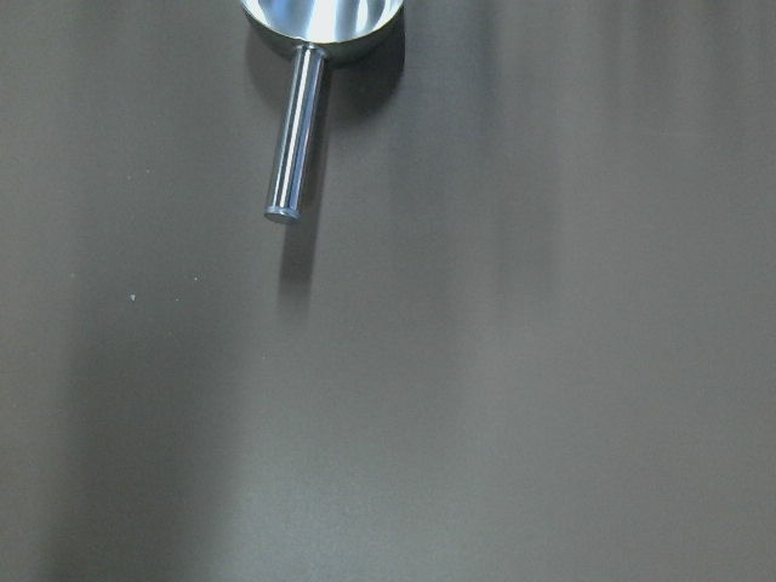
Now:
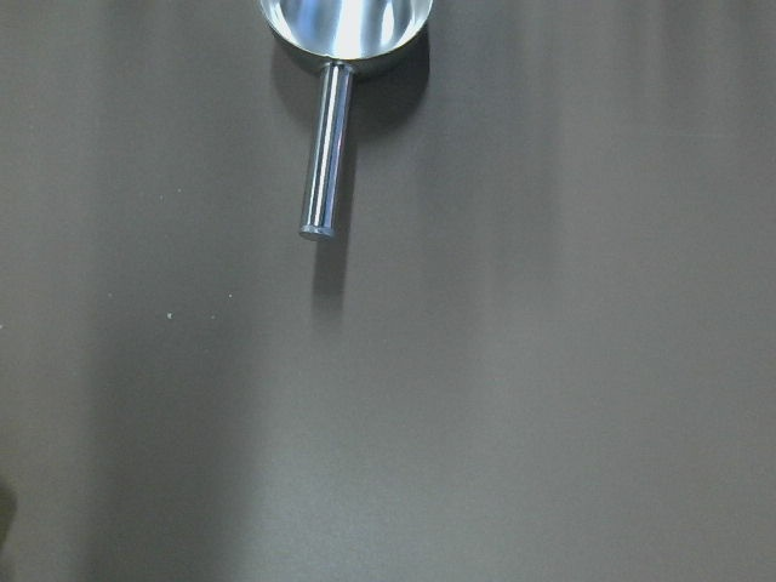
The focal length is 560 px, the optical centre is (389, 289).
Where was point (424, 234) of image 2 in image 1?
[395, 223]
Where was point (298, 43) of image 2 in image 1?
[270, 24]
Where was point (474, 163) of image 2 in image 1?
[447, 153]
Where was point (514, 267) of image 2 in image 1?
[484, 258]
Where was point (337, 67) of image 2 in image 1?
[309, 50]
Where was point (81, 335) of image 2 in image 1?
[42, 315]
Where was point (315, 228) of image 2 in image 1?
[281, 209]
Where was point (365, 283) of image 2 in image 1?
[334, 270]
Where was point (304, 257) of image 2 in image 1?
[272, 241]
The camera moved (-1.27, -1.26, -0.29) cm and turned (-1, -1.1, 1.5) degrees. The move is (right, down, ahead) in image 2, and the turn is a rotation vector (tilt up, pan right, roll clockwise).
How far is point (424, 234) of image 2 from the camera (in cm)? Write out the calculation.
In image 1: (395, 223)
Lens distortion: small
Without the rotation = (395, 223) rotated by (1, 1.1, -1.5) degrees = (404, 213)
Shift in y = 213 - 234 = -21 px
Pixels from centre = 213 - 289 = -76 px
Depth = (focal length * move down - pixels from centre * move ahead) / shift = (560 * (-1.26) - (-76) * (-0.29)) / (-21) = (-705.6 - 22.04) / (-21) = -727.64 / (-21) = 34.6 cm
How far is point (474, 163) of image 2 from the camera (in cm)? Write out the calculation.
In image 1: (447, 153)
Lens distortion: small
Without the rotation = (447, 153) rotated by (1, 1.1, -1.5) degrees = (454, 141)
Shift in y = 141 - 163 = -22 px
Pixels from centre = 141 - 289 = -148 px
Depth = (focal length * move down - pixels from centre * move ahead) / shift = (560 * (-1.26) - (-148) * (-0.29)) / (-22) = (-705.6 - 42.92) / (-22) = -748.52 / (-22) = 34.0 cm
